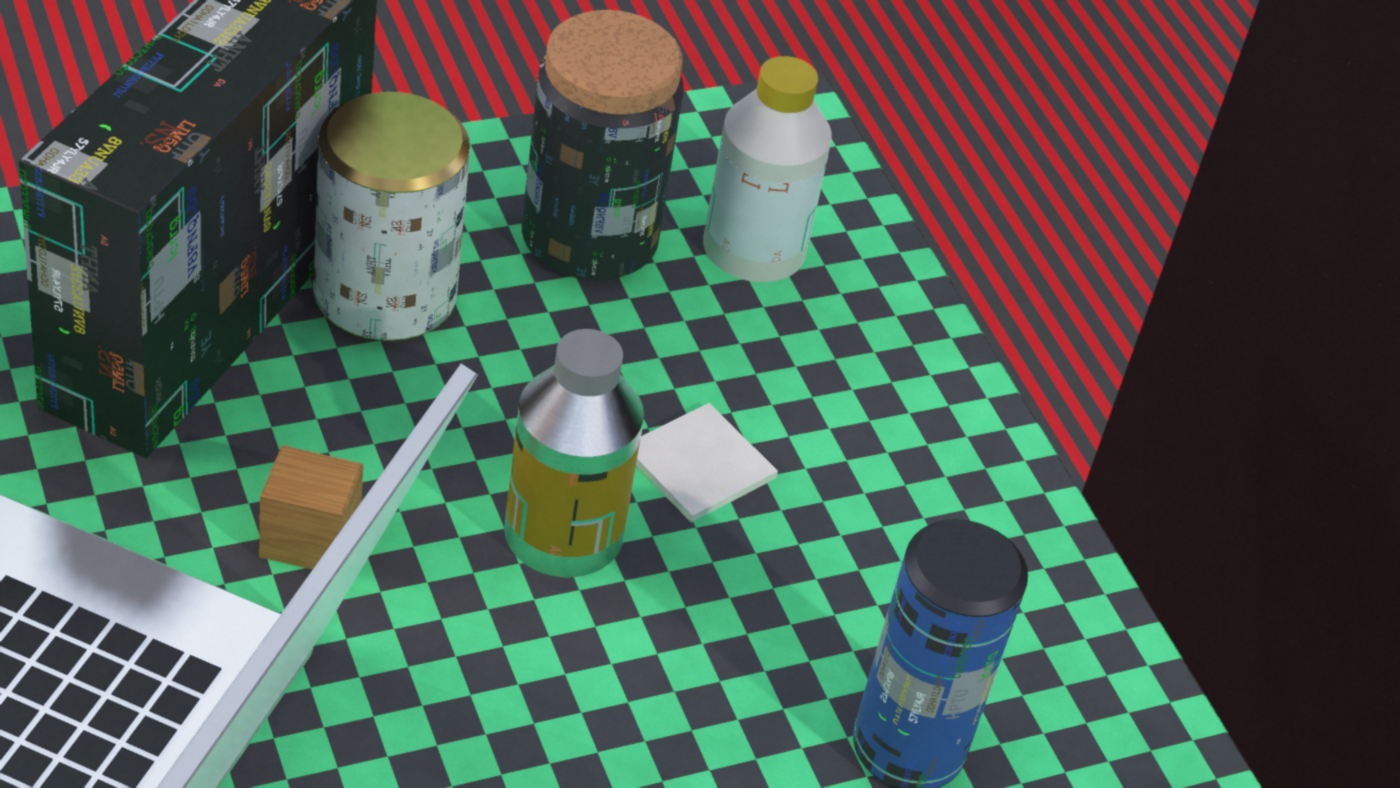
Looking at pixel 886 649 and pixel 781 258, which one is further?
pixel 781 258

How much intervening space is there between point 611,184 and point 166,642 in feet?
1.09

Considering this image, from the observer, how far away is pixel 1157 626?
124.3cm

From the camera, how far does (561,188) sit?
51.67 inches

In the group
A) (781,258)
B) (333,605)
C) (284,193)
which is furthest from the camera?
(781,258)

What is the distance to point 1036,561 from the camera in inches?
49.69

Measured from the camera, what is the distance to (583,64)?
1.28 m

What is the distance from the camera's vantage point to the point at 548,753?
1143 millimetres

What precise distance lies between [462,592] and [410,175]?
0.668 feet

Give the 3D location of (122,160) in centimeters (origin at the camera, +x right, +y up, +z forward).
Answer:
(-25.7, 10.4, 113.8)

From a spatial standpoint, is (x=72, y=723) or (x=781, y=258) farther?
(x=781, y=258)

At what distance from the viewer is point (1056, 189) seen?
9.643 feet

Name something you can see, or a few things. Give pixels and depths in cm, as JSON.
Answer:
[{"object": "can", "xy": [389, 215], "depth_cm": 124.1}, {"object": "bottle", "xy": [574, 459], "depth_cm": 115.6}]

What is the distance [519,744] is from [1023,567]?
0.24 metres

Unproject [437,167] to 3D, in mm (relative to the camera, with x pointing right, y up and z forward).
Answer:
(-127, 110, 1240)

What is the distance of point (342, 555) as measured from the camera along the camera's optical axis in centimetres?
93.2

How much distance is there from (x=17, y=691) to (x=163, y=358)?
177 millimetres

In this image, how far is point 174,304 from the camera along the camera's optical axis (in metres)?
1.19
